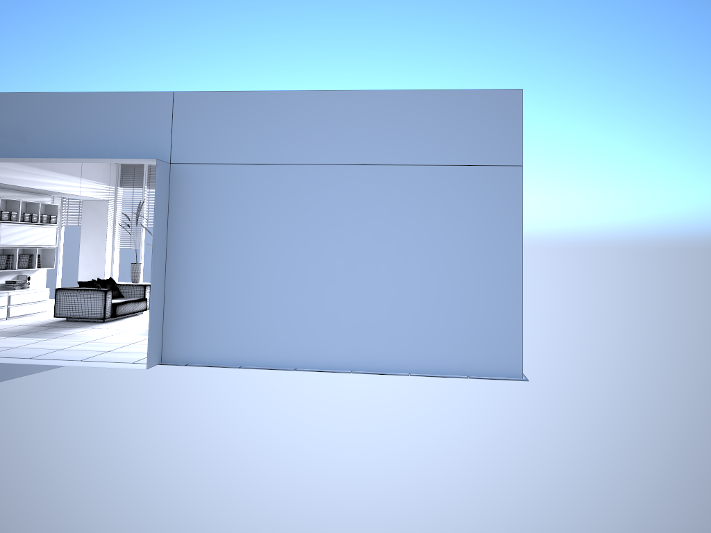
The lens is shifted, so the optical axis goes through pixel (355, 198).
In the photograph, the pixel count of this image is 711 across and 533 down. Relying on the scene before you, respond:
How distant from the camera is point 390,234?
660 centimetres

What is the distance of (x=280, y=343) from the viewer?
6.64 meters

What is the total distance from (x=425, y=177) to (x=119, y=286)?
724 centimetres

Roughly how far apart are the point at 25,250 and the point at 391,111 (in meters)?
8.21

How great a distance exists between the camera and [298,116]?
6820 millimetres

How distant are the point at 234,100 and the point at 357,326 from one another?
287 cm

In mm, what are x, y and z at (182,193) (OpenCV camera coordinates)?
(-1951, -59, 6893)

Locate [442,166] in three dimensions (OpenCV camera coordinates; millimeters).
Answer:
(940, -348, 6600)

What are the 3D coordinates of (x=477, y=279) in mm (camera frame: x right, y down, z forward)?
(1287, 855, 6466)

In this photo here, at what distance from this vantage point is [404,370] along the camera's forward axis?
255 inches

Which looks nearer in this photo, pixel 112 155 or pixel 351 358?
pixel 351 358

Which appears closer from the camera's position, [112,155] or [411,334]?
[411,334]

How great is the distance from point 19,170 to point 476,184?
7.91 meters

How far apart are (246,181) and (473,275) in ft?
8.82

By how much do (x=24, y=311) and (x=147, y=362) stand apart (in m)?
5.40

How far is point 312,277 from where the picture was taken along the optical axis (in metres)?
6.66

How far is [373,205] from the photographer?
6649 millimetres

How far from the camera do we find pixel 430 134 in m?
6.64

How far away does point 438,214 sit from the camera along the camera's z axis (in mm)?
6563

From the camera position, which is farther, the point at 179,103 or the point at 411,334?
the point at 179,103

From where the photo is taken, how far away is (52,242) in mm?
11751
